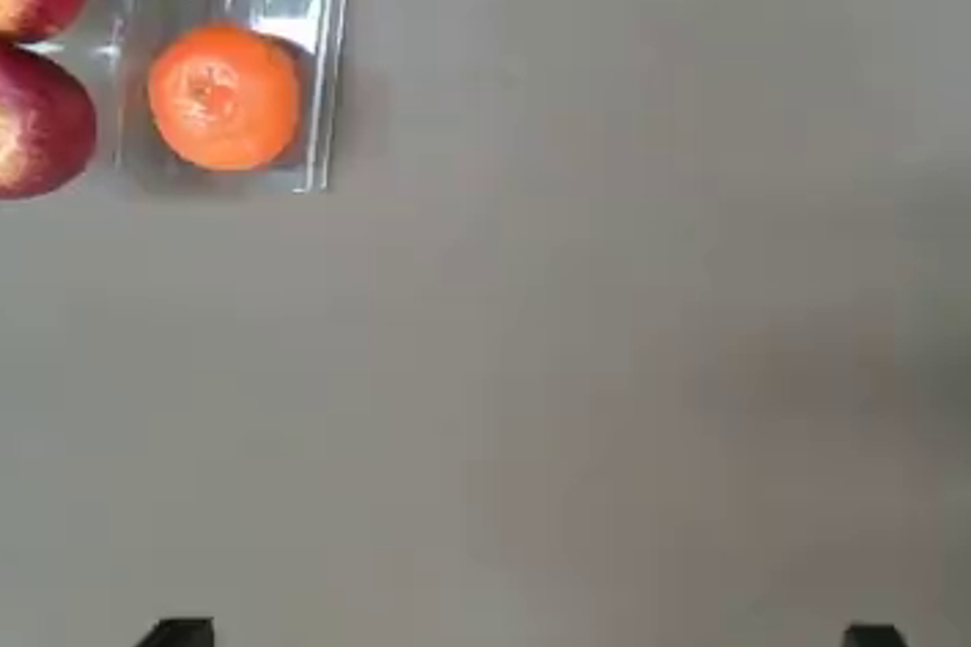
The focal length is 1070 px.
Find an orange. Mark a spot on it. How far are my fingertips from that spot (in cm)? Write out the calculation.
Where the fingertips would meet: at (535, 640), depth ≈ 15.6 cm
Orange: at (223, 89), depth ≈ 52.6 cm
Forward = object depth − fingertip depth = 52.6 − 15.6 = 37.0 cm
Right of the fingertips ≈ -17.4 cm
Down from the fingertips ≈ -15.3 cm
Straight-line distance = √(forward² + right² + down²) = √(37.0² + (-17.4)² + (-15.3)²) = 43.7 cm
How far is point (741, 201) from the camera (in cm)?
61.8
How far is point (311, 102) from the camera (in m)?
0.610
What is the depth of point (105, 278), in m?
0.635
